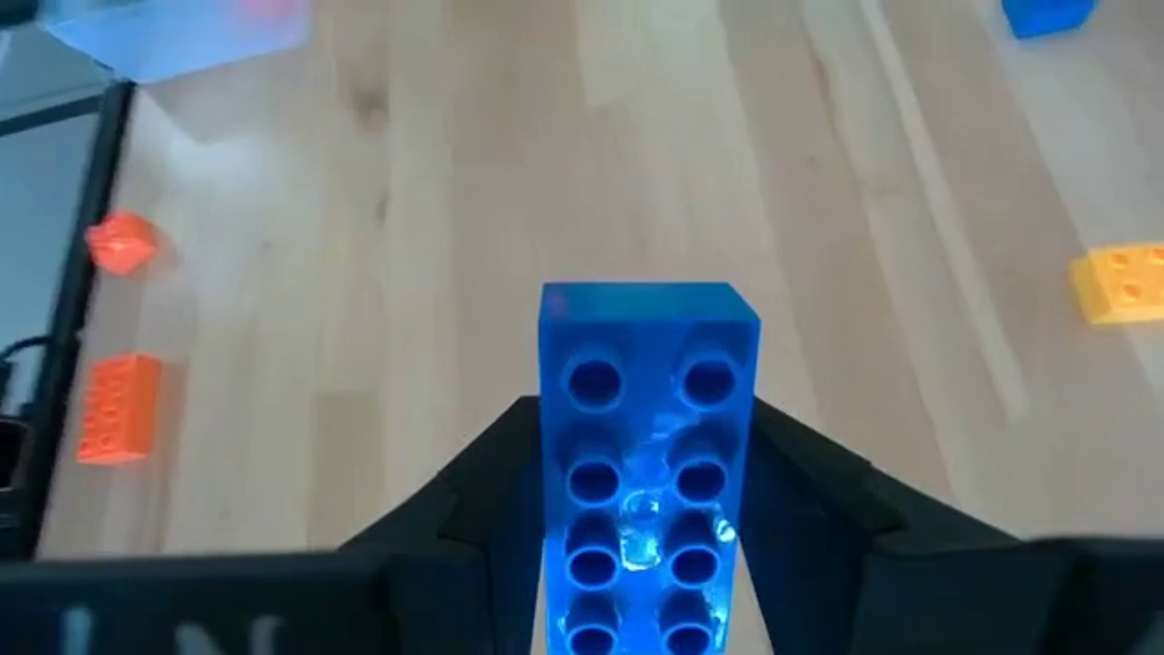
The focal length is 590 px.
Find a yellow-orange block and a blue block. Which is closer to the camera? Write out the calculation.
Yellow-orange block: pixel (1117, 275), depth ~ 26.5 cm
Blue block: pixel (648, 346), depth ~ 8.6 cm
Depths: 8.6 < 26.5
Closer to the camera: blue block
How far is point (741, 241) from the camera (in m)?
0.331
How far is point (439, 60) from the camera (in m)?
0.426
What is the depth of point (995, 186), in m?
0.311
